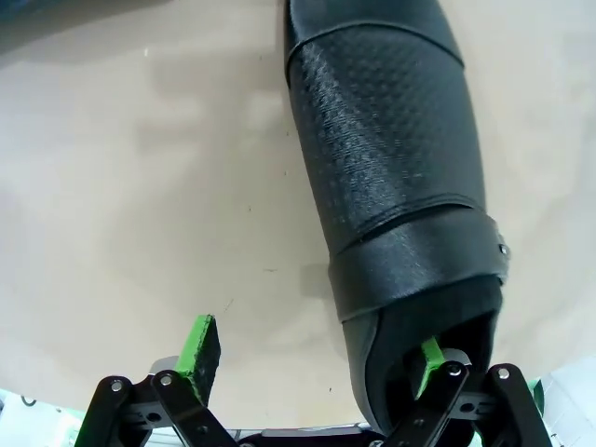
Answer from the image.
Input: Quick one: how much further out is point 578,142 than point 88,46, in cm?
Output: That's about 4.4 centimetres.
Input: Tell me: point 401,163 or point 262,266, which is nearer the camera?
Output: That would be point 401,163.
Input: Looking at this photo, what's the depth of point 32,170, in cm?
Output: 15.0 centimetres, roughly.
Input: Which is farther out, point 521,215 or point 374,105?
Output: Point 521,215 is farther.
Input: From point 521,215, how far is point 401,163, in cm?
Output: Approximately 14.4 centimetres.
